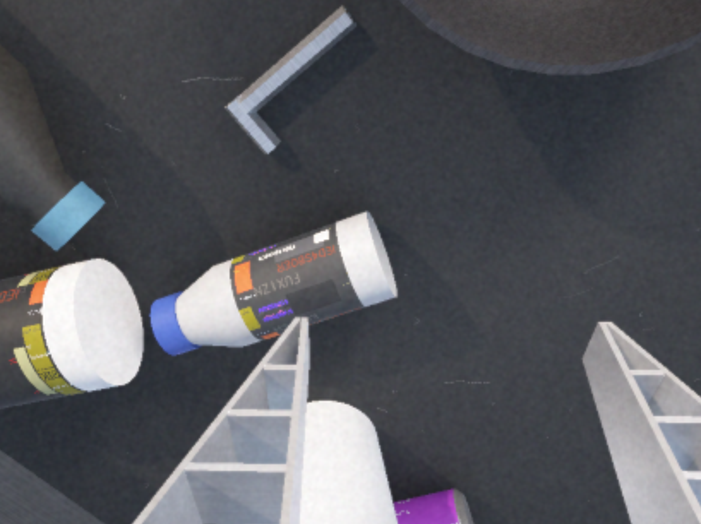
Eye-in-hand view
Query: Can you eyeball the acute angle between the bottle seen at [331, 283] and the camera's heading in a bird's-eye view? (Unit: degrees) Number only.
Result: 70
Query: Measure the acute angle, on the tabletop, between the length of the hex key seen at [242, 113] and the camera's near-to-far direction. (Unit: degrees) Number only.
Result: 53
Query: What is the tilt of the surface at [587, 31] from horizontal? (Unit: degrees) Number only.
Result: 67
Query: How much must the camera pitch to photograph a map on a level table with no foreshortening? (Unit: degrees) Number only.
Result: 27
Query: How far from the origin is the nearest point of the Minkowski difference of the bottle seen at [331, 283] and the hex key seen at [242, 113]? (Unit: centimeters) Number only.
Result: 4
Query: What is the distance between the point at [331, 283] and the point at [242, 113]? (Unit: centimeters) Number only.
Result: 8
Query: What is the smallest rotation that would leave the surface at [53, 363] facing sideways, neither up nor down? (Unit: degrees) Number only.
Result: 88
